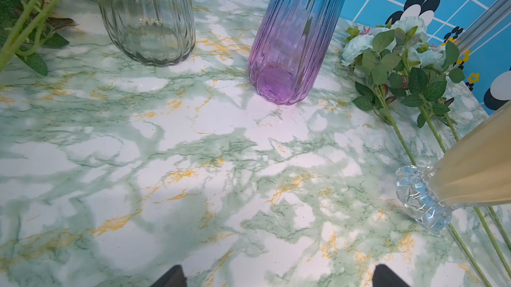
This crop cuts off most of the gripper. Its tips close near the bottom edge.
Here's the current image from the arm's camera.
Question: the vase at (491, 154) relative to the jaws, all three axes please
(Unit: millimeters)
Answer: Right: 204 millimetres, up: 8 millimetres, forward: 109 millimetres

